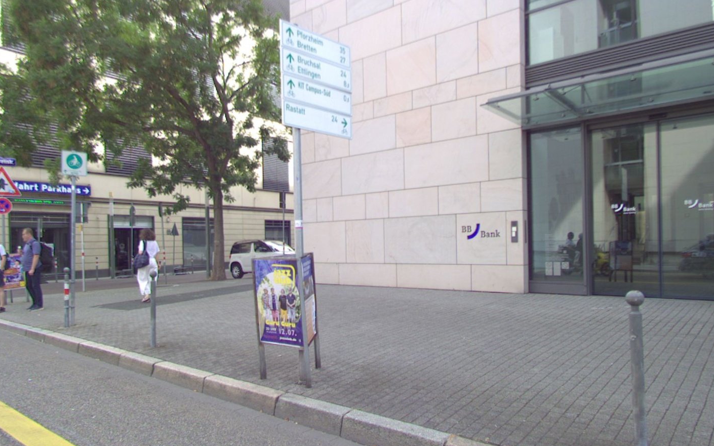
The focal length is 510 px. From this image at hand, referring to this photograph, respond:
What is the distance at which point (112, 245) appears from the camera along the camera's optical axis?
2587cm

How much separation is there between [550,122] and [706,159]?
59.7ft

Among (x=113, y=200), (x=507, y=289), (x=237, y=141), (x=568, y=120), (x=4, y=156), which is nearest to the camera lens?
(x=568, y=120)

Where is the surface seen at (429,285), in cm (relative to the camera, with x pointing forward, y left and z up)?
(1193, -170, -144)

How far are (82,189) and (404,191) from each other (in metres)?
21.1

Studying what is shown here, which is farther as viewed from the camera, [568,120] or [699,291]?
[568,120]

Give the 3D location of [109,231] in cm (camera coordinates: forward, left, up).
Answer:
(2782, 1397, -44)

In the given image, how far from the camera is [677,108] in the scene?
9238 mm

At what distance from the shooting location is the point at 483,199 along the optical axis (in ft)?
36.6

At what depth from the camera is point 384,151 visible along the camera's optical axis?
42.0 ft

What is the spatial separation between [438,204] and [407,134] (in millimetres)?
1863

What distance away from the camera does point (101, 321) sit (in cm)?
913

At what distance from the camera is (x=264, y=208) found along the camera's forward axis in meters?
38.2

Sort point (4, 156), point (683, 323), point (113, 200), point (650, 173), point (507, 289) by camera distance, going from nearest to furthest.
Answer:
point (683, 323), point (507, 289), point (4, 156), point (650, 173), point (113, 200)

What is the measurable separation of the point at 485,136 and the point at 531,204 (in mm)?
1709

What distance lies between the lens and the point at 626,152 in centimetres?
1806

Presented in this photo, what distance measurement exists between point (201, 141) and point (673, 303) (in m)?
15.5

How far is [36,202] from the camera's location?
24.3 meters

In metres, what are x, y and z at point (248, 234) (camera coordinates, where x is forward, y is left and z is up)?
(36.61, 7.97, -0.81)

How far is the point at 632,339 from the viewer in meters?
6.18

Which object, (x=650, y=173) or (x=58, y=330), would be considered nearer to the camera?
(x=58, y=330)

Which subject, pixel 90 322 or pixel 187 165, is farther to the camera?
pixel 187 165

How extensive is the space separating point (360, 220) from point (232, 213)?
23909mm
